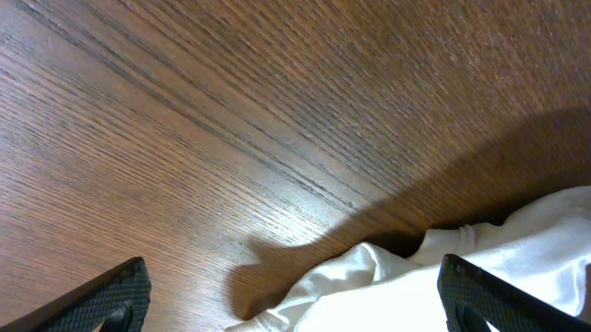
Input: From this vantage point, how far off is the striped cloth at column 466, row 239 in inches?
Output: no striped cloth in this image
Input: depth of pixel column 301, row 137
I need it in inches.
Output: 4.6 inches
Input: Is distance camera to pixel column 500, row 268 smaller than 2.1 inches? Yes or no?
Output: no
